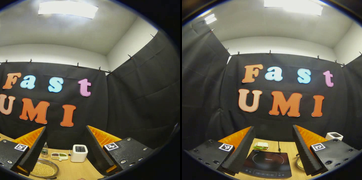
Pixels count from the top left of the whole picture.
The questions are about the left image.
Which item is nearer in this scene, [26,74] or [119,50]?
[26,74]

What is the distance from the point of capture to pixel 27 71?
95.1 centimetres

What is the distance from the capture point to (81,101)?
39.66 inches

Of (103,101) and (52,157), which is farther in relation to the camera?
(103,101)

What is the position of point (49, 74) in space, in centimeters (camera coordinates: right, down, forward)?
(-54.4, -25.5, 104.0)

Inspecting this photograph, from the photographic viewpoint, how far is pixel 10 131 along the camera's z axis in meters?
0.507

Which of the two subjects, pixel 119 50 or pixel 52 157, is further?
pixel 119 50

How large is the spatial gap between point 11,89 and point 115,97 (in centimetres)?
148.4

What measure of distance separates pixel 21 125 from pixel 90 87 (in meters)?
1.067

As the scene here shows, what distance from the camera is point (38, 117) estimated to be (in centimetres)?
74.2

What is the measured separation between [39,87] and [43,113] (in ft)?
1.313

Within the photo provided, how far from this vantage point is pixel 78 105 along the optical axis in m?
0.971

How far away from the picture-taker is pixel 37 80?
942mm

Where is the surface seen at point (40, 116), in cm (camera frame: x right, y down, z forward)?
(-53.5, 34.3, 75.6)

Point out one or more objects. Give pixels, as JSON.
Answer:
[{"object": "pot", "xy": [43, 169]}]

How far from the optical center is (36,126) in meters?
0.717

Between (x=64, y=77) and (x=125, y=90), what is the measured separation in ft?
2.855

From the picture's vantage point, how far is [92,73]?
4.266 ft
